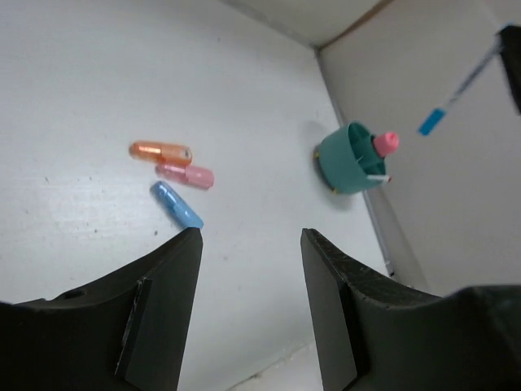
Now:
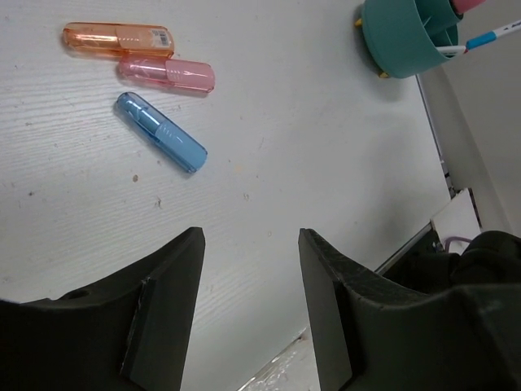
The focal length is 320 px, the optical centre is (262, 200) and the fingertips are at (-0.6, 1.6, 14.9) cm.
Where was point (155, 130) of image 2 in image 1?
[173, 205]
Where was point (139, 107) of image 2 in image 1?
[166, 190]
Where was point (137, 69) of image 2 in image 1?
[168, 169]
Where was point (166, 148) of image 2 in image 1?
[177, 217]
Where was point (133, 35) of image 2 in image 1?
[170, 150]
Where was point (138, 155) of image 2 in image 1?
[160, 219]
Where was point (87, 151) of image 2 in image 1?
[131, 211]
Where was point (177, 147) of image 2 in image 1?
[185, 217]
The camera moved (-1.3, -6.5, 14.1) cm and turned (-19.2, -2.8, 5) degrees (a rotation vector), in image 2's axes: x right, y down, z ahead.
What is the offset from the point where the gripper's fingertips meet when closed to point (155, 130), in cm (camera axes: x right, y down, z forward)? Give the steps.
In image 1: (173, 205)
Lens distortion: small
Corrected for the turn = (173, 205) rotated by (19.2, 2.8, -5) degrees = (182, 103)
Disparity in x = 182 - 155 = 27 px
Pixels from centre = 182 - 262 = -80 px
Depth = (focal length × move right - pixels from centre × move ahead) / disparity = (320 × (-1.3) - (-80) × 14.1) / 27 = (-416 - (-1128)) / 27 = 712 / 27 = 26.4 cm
Right of the camera ≈ -9.0 cm
Down from the camera ≈ -5.8 cm
Offset = (right, down, depth) - fingertips = (-9.0, -5.8, 26.4) - (-0.6, 1.6, 14.9) = (-8.4, -7.4, 11.5) cm
Between the fingers? no
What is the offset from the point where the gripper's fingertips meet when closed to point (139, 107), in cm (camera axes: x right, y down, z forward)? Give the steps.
In image 1: (166, 190)
Lens distortion: small
Corrected for the turn = (166, 190) rotated by (19.2, 2.8, -5) degrees = (172, 87)
Disparity in x = 172 - 139 = 33 px
Pixels from centre = 172 - 262 = -90 px
Depth = (focal length × move right - pixels from centre × move ahead) / disparity = (320 × (-1.3) - (-90) × 14.1) / 33 = (-416 - (-1269)) / 33 = 853 / 33 = 25.8 cm
Right of the camera ≈ -10.1 cm
Down from the camera ≈ -7.6 cm
Offset = (right, down, depth) - fingertips = (-10.1, -7.6, 25.8) - (-0.6, 1.6, 14.9) = (-9.5, -9.2, 10.9) cm
Between the fingers? no
